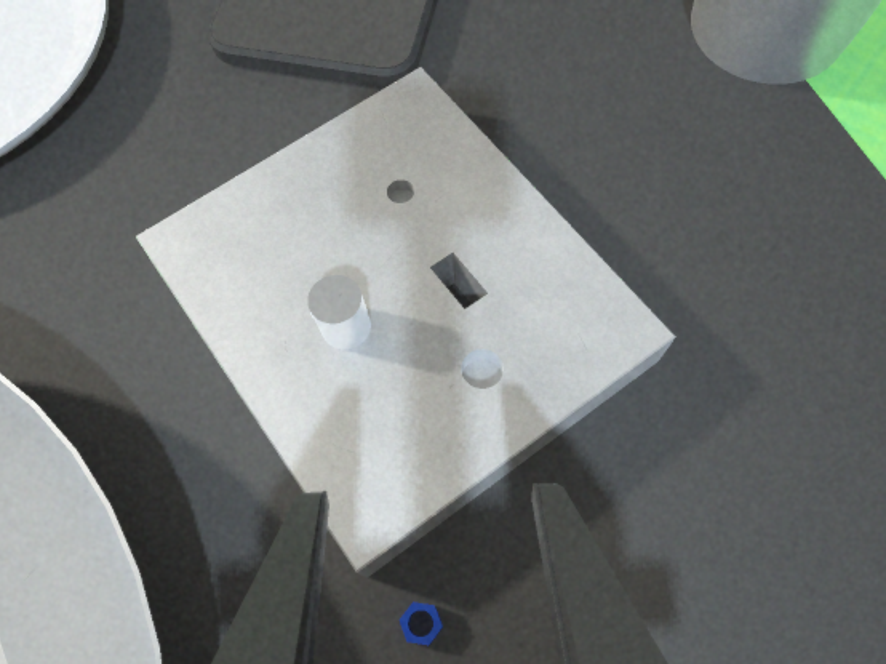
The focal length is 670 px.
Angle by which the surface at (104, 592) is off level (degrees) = 32 deg
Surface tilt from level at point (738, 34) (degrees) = 87 deg
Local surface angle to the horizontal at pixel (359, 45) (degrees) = 0 deg
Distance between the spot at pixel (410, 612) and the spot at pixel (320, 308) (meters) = 0.08 m
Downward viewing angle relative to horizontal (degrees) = 66 deg
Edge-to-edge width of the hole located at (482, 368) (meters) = 0.01 m
